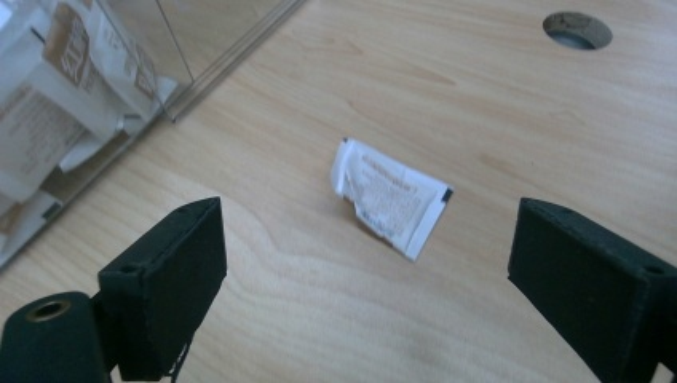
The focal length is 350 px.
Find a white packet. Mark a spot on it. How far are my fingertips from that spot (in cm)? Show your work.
Where the fingertips would meet: at (365, 211), depth ≈ 11.2 cm
White packet: at (398, 197), depth ≈ 18.7 cm
Ahead = object depth − fingertip depth = 18.7 − 11.2 = 7.5 cm
Right of the fingertips ≈ 2.4 cm
Down from the fingertips ≈ -0.3 cm
Total distance = √(ahead² + right² + down²) = √(7.5² + 2.4² + (-0.3)²) = 7.9 cm
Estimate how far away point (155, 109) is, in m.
0.215
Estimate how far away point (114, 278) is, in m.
0.060
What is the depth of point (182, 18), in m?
0.287
